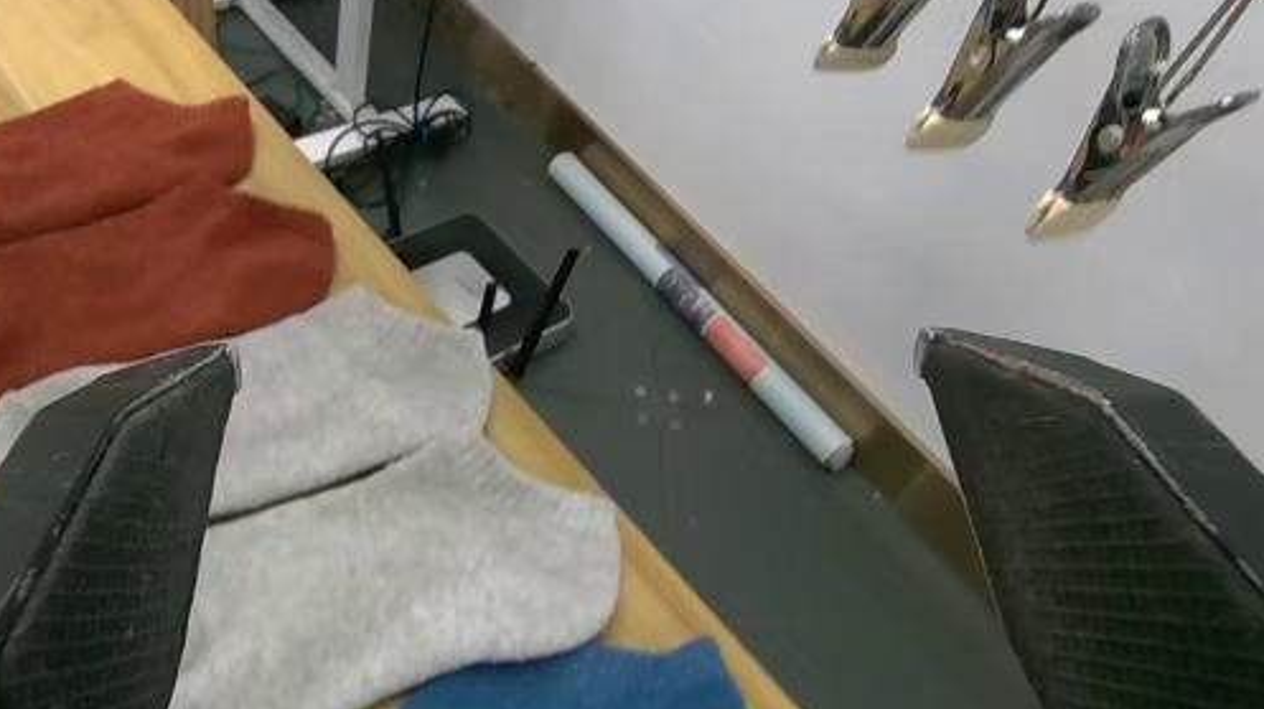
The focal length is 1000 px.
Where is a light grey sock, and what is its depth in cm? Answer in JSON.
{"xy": [425, 570], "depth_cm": 35.6}
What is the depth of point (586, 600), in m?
0.36
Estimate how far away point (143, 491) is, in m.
0.08
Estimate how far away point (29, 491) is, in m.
0.07
